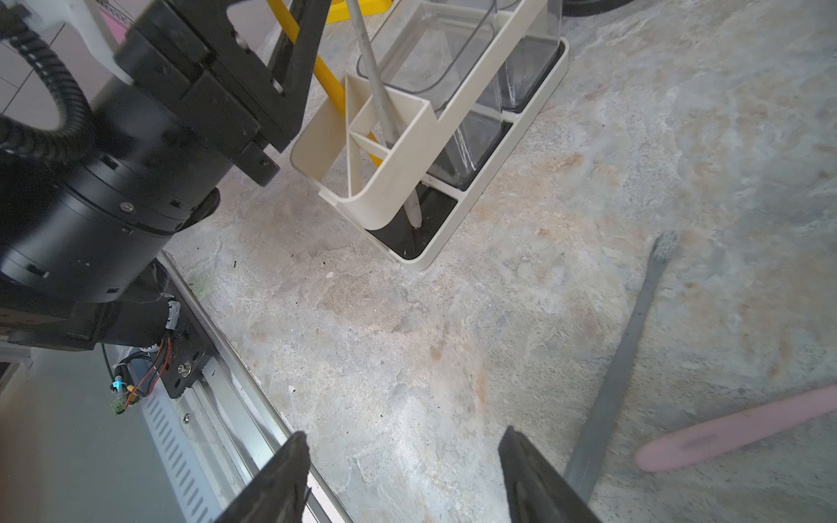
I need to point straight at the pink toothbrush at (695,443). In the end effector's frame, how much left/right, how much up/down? 161 millimeters right, 62 millimeters down
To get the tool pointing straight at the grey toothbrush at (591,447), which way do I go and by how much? 117 millimeters right, 85 millimeters down
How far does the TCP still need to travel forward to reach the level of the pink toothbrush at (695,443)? 46 millimeters
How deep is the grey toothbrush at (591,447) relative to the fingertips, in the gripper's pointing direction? 60 millimeters
